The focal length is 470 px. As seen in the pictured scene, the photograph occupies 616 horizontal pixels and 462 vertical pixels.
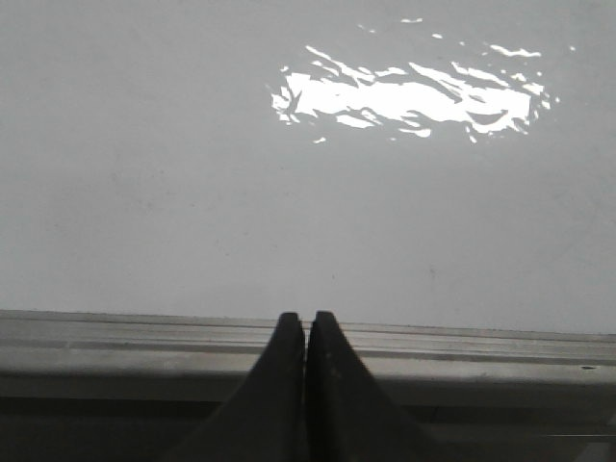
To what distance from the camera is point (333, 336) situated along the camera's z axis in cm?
9.8

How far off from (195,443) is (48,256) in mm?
139

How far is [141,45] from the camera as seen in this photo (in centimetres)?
19.2

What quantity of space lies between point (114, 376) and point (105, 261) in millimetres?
42

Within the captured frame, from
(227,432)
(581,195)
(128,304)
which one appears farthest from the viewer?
(581,195)

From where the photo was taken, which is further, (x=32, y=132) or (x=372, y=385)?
(x=32, y=132)

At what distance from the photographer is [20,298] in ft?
0.568

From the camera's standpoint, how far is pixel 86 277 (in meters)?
0.176

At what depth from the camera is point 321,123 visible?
19.2 centimetres

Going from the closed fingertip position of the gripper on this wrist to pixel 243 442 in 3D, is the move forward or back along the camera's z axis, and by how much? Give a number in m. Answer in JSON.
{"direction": "back", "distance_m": 0.052}

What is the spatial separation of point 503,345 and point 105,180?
0.161 m

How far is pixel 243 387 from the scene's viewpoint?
0.261 feet

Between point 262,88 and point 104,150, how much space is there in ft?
0.218

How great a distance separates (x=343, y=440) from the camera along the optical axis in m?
0.065

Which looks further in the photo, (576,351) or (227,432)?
(576,351)

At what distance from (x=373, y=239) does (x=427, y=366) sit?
5.0 centimetres

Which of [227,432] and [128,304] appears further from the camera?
[128,304]

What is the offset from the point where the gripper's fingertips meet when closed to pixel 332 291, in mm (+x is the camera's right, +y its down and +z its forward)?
(10, -3, 64)

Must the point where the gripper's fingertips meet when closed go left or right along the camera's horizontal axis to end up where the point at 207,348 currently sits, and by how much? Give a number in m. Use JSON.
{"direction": "left", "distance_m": 0.035}

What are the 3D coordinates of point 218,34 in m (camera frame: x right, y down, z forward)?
(-0.037, -0.073, 0.196)

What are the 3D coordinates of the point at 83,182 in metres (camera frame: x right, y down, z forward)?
(-0.086, -0.011, 0.182)

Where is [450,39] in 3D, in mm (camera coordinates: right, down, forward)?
(62, -74, 207)

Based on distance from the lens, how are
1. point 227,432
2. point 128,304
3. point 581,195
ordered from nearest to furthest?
point 227,432, point 128,304, point 581,195

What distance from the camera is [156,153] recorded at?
0.603ft

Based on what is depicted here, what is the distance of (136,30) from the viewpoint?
19.3cm

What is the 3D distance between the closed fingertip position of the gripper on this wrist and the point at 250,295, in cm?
6.5

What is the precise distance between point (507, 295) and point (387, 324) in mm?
47
